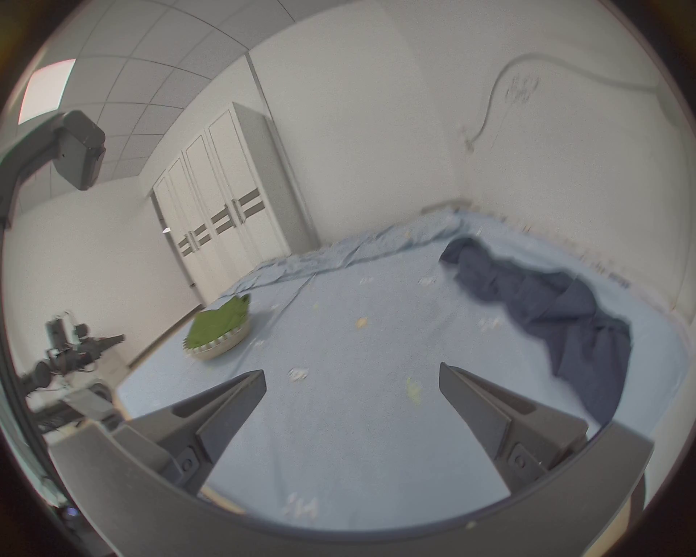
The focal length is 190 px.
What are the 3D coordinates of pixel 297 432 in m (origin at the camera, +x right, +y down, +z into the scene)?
(-0.081, 0.251, 0.251)

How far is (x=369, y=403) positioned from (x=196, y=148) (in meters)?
2.361

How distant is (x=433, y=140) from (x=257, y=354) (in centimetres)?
205.4

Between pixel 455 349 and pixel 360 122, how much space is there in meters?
1.973

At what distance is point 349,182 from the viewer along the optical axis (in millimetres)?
1740

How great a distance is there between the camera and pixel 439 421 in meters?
0.203

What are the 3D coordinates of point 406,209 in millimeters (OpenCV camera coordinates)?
(587, -688, 1739)

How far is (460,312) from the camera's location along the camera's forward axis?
378mm

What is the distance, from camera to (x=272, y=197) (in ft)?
4.986

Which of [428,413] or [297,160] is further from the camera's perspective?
[297,160]

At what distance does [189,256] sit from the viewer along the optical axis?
1.918 meters

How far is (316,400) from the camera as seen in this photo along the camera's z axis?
0.304 m

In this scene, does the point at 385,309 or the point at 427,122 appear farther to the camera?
the point at 427,122

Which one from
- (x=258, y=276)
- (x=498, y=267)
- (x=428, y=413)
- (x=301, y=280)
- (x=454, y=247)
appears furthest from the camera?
(x=258, y=276)

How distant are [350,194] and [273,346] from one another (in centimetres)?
167.4

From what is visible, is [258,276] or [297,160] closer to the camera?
[258,276]

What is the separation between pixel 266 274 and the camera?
1162 mm

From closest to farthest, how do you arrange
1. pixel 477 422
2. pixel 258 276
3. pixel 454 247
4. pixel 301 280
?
pixel 477 422 → pixel 454 247 → pixel 301 280 → pixel 258 276

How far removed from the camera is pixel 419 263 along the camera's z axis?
2.210 ft

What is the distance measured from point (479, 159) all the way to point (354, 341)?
1237 millimetres

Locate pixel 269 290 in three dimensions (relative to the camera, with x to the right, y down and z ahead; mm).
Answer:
(-438, 60, 1007)

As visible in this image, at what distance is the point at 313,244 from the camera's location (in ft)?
6.823

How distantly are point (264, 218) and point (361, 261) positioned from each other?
110.0cm
